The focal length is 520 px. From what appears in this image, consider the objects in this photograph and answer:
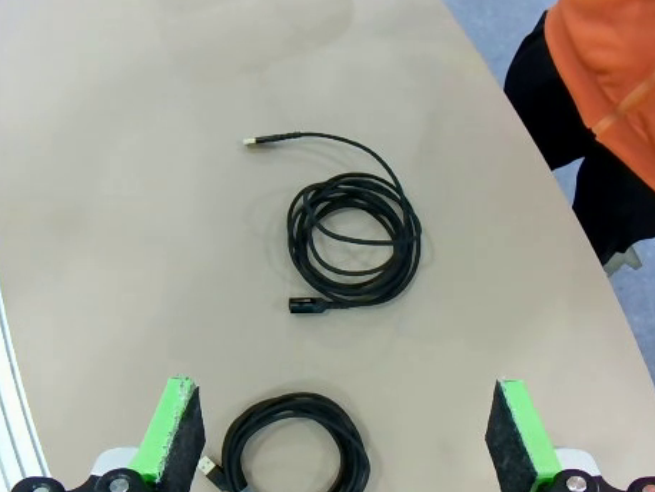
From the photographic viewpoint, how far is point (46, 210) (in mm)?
483

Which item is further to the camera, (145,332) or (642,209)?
(642,209)

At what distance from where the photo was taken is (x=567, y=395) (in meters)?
0.467

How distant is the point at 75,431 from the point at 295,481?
20.7cm

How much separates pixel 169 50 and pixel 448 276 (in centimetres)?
40.2

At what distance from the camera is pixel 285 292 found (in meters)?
0.479

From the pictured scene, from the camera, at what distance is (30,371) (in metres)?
0.430

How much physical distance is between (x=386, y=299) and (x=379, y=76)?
26.1 cm

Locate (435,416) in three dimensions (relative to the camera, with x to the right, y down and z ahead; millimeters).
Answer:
(99, 156, 452)

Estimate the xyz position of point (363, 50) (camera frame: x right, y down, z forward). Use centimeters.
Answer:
(4.3, -23.0, 58.1)

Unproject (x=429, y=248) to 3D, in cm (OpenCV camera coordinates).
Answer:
(10.1, 0.2, 50.6)

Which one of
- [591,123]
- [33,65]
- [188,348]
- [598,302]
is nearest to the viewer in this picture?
[188,348]

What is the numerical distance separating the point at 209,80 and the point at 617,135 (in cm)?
52.5

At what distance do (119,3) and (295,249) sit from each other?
40.7 cm

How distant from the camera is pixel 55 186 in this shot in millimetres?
493

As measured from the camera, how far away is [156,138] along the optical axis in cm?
52.0

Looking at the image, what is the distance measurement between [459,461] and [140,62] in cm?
54.4

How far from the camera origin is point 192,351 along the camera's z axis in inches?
17.84

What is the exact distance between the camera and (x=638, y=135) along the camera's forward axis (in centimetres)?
58.4

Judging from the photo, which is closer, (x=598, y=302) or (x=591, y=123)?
(x=598, y=302)

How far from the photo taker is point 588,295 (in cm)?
50.5

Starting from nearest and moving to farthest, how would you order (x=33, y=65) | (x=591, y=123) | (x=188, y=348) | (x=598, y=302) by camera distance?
1. (x=188, y=348)
2. (x=598, y=302)
3. (x=33, y=65)
4. (x=591, y=123)
